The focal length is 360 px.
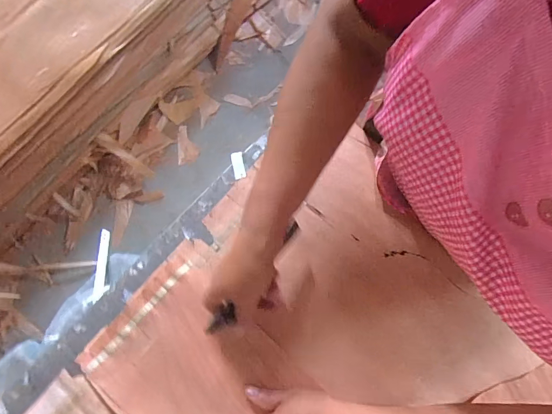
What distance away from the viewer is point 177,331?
423 mm

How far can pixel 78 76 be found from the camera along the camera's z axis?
3.318 feet

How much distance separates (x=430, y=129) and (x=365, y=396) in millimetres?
319

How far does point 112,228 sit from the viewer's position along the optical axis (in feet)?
4.274

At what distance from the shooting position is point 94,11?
99.1 centimetres

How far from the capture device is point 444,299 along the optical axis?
1.418 feet

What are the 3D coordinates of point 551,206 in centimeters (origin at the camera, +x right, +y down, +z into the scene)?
(13.7, 0.0, 18.0)

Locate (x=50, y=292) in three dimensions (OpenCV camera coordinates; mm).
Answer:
(-782, 296, 1257)

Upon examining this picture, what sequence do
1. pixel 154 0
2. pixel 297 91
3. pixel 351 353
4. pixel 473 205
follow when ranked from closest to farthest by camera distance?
pixel 473 205
pixel 297 91
pixel 351 353
pixel 154 0

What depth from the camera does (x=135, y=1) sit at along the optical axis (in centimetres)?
102.2

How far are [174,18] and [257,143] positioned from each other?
0.892m

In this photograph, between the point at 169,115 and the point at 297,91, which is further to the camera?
the point at 169,115

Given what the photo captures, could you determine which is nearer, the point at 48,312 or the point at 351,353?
the point at 351,353

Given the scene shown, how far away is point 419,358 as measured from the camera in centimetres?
42.3

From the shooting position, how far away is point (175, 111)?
4.415 feet

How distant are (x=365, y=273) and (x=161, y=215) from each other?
1.017 m

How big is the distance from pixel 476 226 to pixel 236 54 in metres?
1.334

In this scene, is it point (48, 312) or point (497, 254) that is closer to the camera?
point (497, 254)

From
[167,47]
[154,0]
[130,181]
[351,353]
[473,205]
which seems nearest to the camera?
[473,205]

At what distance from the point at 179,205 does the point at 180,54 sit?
526mm

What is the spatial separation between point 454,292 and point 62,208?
127.2cm

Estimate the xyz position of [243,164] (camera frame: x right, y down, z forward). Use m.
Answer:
(-0.042, -0.055, 0.467)

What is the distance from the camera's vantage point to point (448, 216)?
0.833 ft
